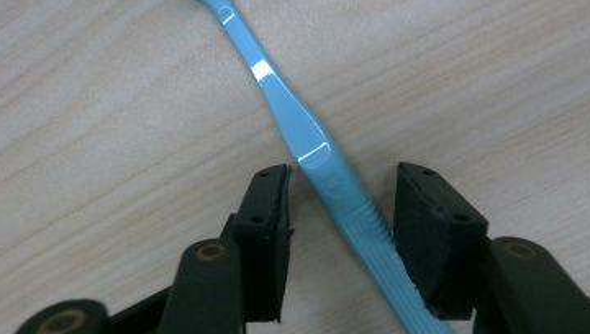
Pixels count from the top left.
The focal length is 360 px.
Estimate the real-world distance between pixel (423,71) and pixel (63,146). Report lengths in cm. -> 11.5
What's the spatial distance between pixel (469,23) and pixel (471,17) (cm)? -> 0.2
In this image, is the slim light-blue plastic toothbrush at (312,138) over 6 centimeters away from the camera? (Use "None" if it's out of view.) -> yes
